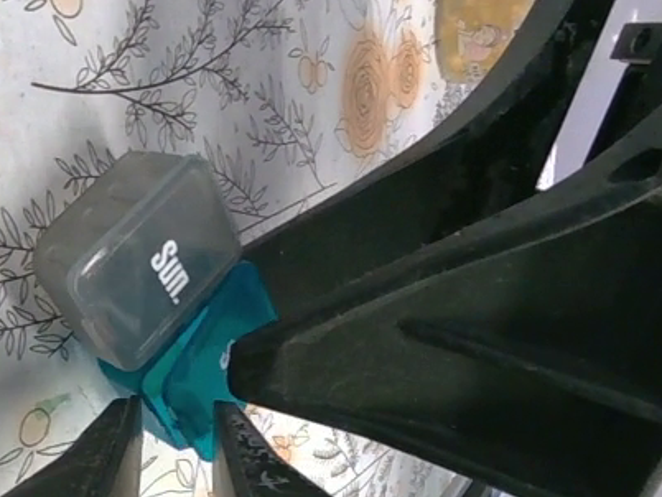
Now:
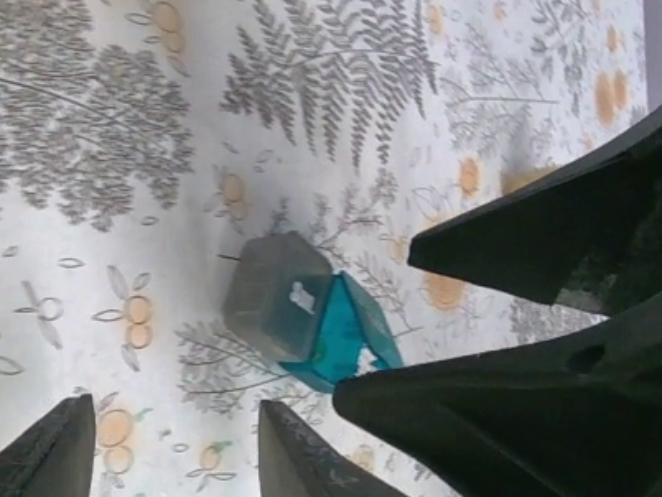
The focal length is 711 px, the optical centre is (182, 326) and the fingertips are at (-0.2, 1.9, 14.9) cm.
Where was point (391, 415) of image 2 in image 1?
[321, 374]
